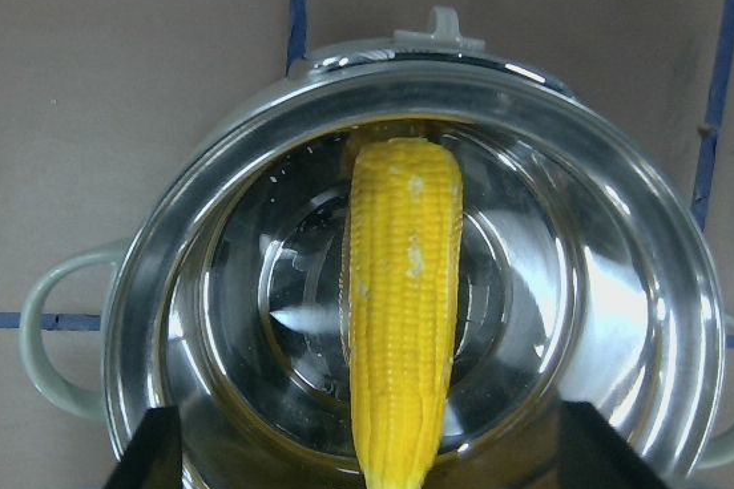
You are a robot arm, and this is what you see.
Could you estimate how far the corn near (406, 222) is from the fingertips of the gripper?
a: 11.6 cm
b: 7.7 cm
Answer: a: 11.6 cm
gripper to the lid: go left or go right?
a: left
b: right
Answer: b: right
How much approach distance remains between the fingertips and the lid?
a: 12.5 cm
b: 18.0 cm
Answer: a: 12.5 cm
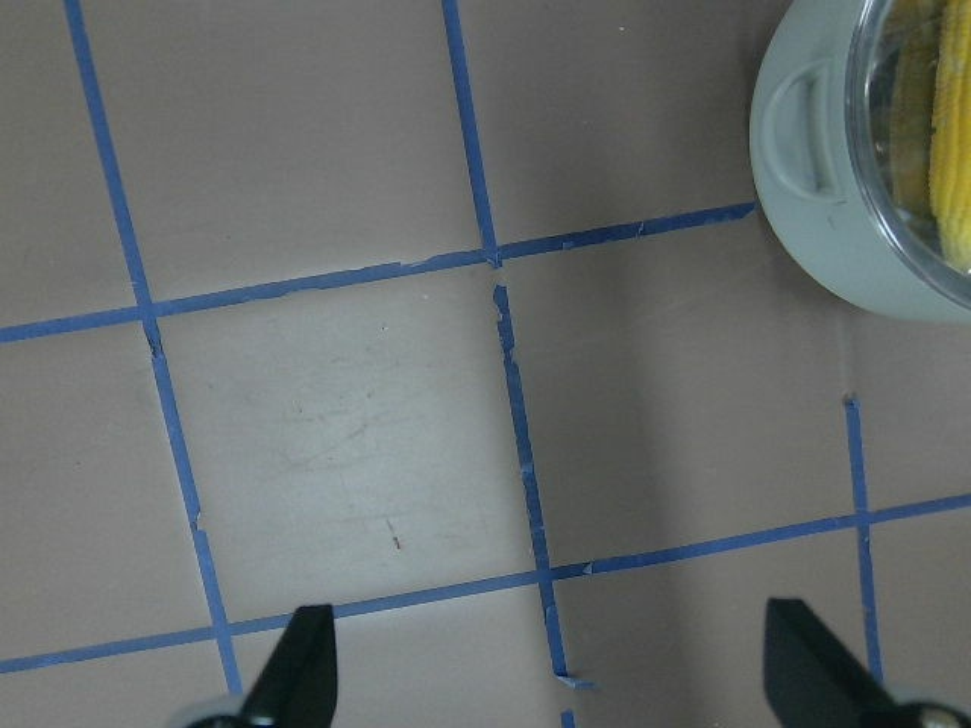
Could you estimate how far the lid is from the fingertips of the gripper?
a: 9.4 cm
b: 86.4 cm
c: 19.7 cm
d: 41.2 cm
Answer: d: 41.2 cm
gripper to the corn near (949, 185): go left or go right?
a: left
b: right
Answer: b: right
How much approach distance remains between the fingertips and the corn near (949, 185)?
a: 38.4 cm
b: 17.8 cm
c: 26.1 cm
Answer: c: 26.1 cm
